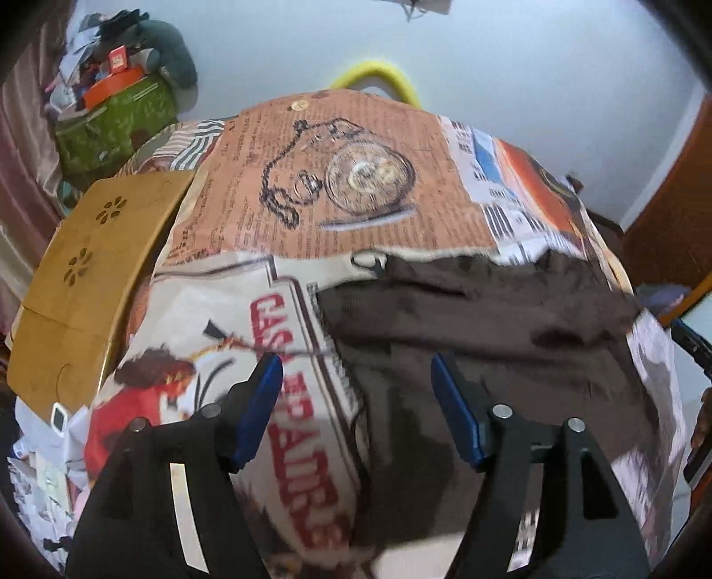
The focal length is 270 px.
- Please tell me the depth of the point at (x=392, y=335) as seen from the camera. I need it in cm. Roughly is fine.
- Depth: 21 cm.
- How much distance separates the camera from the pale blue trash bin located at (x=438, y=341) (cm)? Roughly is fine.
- I can't spot any pale blue trash bin.
- At which pixel can you see the dark brown small garment, and how far away, in cm?
- (x=481, y=338), 21 cm
- Which is closest to the camera between the point at (x=561, y=244) and the point at (x=322, y=354)?
- The point at (x=322, y=354), it seems.
- Give the depth of the printed bed cover located at (x=356, y=187) relative to the camera. I need it in cm. Roughly is fine.
- Somewhere near 37 cm.
